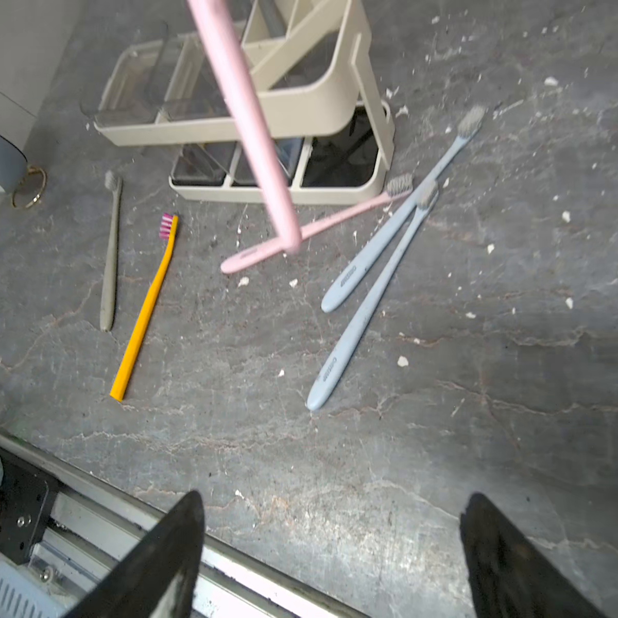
1. aligned with the pink toothbrush near (256,254) within 0.04 m?
A. No
B. Yes
A
2. How far should you strafe to line up with the grey handle near (108,299)?
A. left: 0.244 m
B. right: 0.244 m
A
3. Could you work out how far sideways the hand needs to shift to line up with the yellow toothbrush near (170,220)?
A. left: 0.173 m
B. right: 0.173 m
A
4. How much approach distance remains between the fingertips and the yellow toothbrush near (170,220)?
A. 0.413 m
B. 0.286 m
B
5. how far is the grey handle near (108,299) in front of gripper along the direction its pointing
A. 0.476 m
B. 0.264 m
C. 1.542 m
D. 0.857 m
B
6. Would a 0.1 m advance of the TCP along its approach vector fall short of the pink toothbrush near (256,254)?
A. No
B. Yes
B
